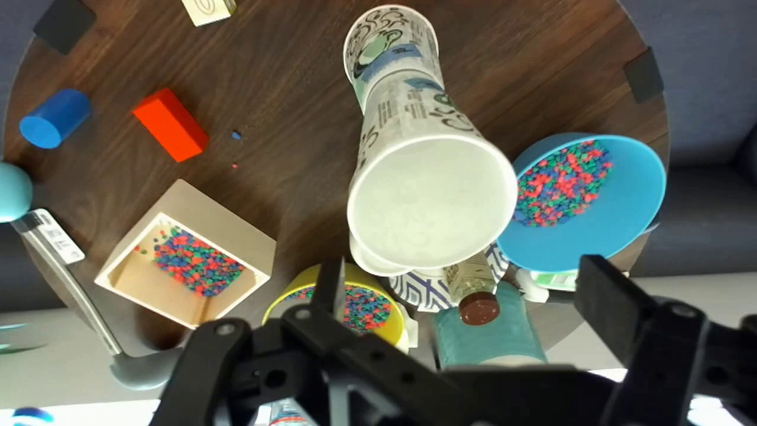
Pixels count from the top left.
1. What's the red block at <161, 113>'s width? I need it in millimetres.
~39 mm
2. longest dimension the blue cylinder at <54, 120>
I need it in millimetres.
~66 mm
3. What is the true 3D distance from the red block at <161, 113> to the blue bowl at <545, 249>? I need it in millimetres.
~453 mm
